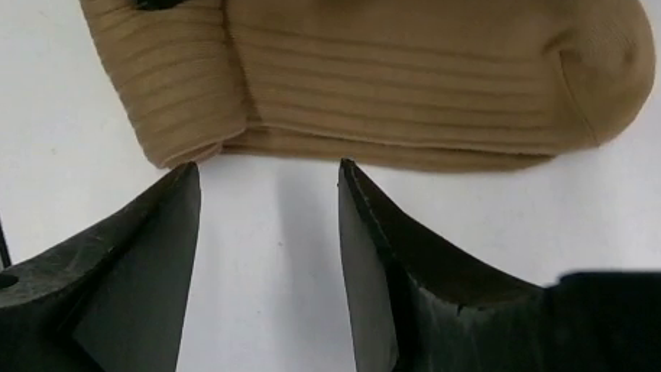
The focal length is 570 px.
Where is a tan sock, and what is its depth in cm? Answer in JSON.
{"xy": [421, 44], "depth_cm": 19.4}
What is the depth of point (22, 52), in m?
0.214
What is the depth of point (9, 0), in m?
0.210
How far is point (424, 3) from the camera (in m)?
0.191
